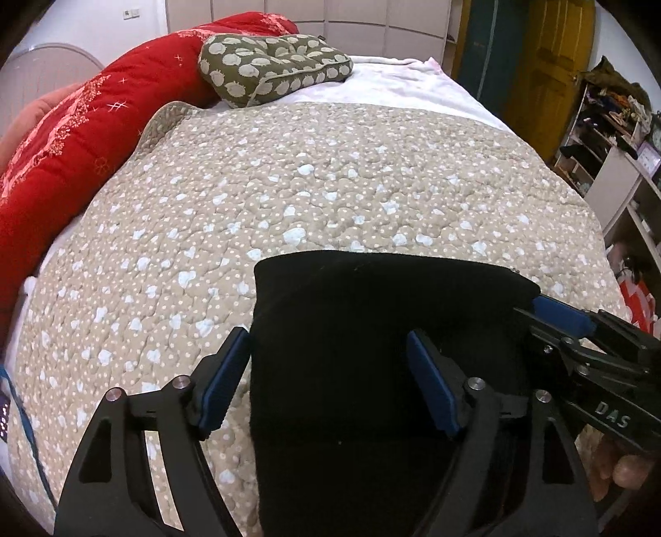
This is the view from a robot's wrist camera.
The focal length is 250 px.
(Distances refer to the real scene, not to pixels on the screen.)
So how far is pixel (237, 405) from pixel (335, 236)? -> about 143 millimeters
So how far is pixel (302, 177) from pixel (431, 317)? -> about 187 millimeters
So how far is pixel (490, 108) from pixel (331, 189)? -> about 3329 millimeters
which of pixel (431, 317) and pixel (490, 108) does the camera see from farther away -> pixel (490, 108)
What's the camera depth reading for pixel (335, 236)? -> about 202 millimeters
